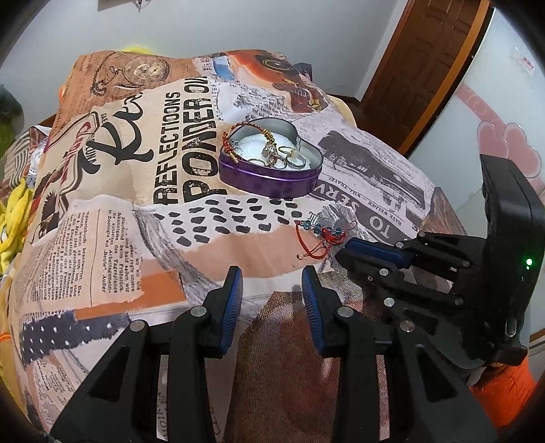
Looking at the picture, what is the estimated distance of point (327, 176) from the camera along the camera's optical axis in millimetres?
229

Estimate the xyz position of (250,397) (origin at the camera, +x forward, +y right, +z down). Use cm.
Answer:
(8.3, -1.3, 9.7)

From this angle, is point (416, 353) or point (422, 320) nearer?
point (416, 353)

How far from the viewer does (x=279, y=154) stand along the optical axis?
21.0 centimetres

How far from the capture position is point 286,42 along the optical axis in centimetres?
111.2

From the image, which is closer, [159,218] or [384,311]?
[384,311]

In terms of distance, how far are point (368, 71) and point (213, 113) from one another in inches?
85.68

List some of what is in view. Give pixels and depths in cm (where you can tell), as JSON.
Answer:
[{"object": "patterned brown cover", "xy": [290, 358], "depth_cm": 11.0}, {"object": "printed cloth", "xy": [119, 204], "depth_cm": 13.5}, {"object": "red-and-gold bracelet", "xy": [238, 136]}, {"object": "purple heart-shaped tin", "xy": [269, 179], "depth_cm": 18.6}, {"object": "wooden door", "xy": [426, 61]}]

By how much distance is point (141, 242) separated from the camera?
0.128 metres

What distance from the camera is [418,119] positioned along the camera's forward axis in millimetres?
1326

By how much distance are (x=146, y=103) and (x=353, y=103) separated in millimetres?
2263

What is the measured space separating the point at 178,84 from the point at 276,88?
0.269 meters

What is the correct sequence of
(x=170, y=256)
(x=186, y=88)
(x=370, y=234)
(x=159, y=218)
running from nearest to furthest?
(x=170, y=256) → (x=159, y=218) → (x=370, y=234) → (x=186, y=88)

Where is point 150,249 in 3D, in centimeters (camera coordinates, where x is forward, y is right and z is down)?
(12.8, -8.6, 2.1)

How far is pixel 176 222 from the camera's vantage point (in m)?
0.157

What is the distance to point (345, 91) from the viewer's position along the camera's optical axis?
1767 mm

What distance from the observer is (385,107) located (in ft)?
5.237

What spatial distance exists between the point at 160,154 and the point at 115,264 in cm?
14.2
